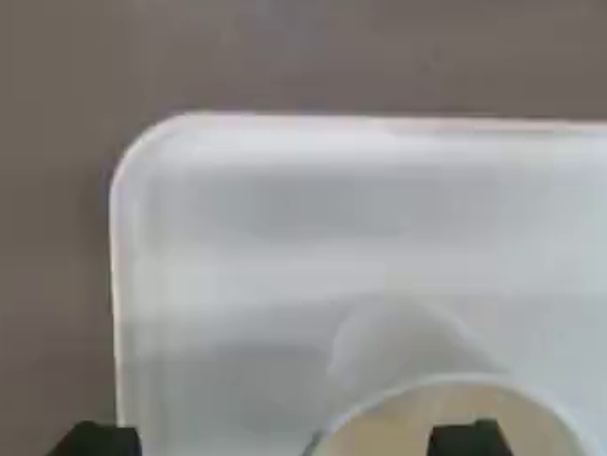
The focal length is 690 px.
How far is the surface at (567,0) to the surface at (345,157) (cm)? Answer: Just about 9.8 cm.
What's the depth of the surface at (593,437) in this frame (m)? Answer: It's about 0.270 m away.
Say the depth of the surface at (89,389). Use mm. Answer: About 272 mm.
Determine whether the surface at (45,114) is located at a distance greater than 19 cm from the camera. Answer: Yes
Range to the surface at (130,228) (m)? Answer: Estimated at 0.257 m.
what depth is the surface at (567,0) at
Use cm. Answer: About 24.2 cm from the camera.
